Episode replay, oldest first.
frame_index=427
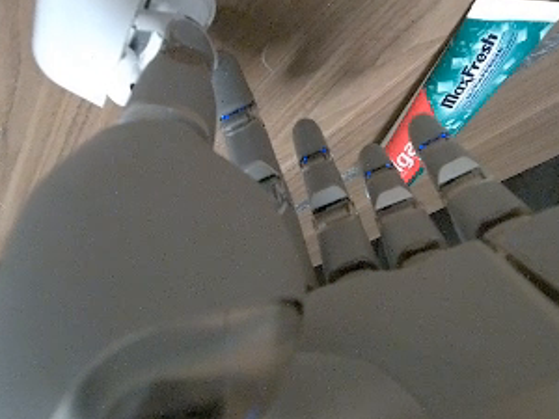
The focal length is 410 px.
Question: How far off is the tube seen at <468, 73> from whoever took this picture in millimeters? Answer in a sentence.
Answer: The distance between the camera and the tube seen at <468, 73> comes out to 229 millimeters.

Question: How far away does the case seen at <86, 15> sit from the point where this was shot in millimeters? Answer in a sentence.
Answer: From where the picture was taken, the case seen at <86, 15> is about 128 millimeters away.

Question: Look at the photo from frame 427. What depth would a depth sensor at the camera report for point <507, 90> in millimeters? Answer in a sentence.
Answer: The depth of point <507, 90> is 293 millimeters.

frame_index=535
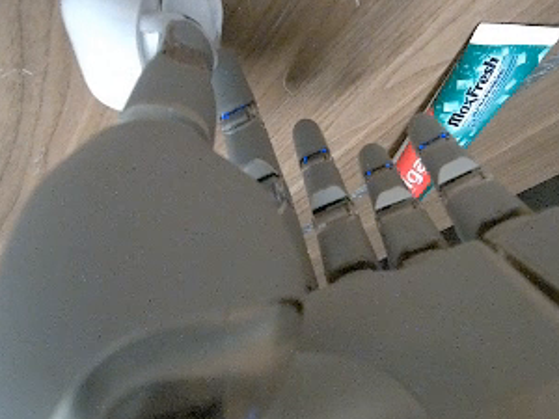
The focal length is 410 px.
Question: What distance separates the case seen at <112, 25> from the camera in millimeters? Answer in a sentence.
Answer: Seen from the camera, the case seen at <112, 25> lies at a depth of 131 millimeters.

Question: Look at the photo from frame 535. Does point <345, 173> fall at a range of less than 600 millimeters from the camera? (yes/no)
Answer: Yes

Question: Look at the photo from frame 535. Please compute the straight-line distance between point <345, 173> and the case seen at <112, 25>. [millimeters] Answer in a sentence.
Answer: The distance from point <345, 173> to the case seen at <112, 25> is 238 millimeters.

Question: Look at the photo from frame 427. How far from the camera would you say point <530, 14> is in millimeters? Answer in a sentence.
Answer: Measured from the camera, point <530, 14> is 208 millimeters away.

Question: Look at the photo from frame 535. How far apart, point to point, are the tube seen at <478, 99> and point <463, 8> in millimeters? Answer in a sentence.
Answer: The straight-line distance between the tube seen at <478, 99> and point <463, 8> is 67 millimeters.

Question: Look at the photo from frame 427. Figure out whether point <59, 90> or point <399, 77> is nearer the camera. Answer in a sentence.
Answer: Of point <399, 77> and point <59, 90>, the lower depth value goes to point <59, 90>.

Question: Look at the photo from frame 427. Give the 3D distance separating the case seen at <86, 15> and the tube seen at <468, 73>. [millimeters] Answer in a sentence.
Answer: The direct distance between the case seen at <86, 15> and the tube seen at <468, 73> works out to 196 millimeters.

